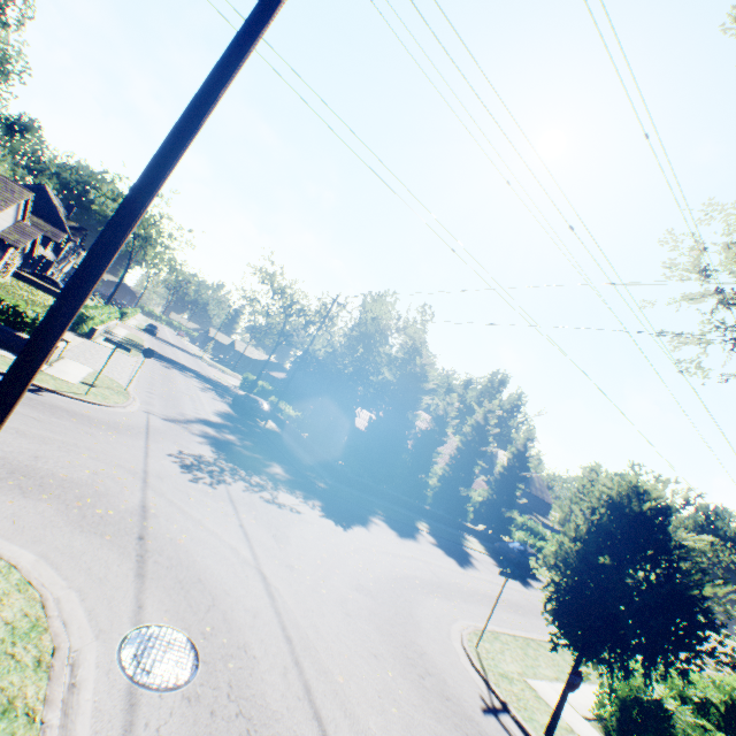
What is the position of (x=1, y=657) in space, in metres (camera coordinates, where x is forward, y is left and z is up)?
(4.08, 4.06, -3.21)

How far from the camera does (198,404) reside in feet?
79.7

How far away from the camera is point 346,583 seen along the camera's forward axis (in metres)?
10.4

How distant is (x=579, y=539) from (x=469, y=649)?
4418mm

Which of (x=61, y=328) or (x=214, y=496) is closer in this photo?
(x=61, y=328)

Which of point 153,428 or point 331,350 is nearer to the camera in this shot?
point 153,428

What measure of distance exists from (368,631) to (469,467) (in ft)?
75.4

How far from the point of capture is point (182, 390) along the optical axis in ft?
85.6

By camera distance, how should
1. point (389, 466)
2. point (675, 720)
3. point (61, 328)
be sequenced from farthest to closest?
point (389, 466) → point (675, 720) → point (61, 328)

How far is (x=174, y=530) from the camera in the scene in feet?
27.6

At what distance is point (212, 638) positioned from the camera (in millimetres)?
5973

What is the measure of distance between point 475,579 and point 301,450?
1447 cm

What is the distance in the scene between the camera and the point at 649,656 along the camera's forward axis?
731cm

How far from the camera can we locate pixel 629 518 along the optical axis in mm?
8469

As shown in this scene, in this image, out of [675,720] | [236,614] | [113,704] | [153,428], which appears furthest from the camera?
[153,428]

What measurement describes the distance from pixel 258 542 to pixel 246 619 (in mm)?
3256

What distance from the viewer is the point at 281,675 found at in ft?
19.7

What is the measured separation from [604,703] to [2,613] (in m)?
14.0

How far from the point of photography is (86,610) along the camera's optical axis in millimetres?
5293

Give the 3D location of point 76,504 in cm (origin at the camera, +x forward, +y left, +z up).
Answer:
(750, 594, -278)

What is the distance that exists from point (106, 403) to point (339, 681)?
13184 millimetres

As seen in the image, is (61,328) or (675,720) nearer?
(61,328)

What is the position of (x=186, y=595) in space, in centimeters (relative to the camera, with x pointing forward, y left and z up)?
(663, 326, -409)
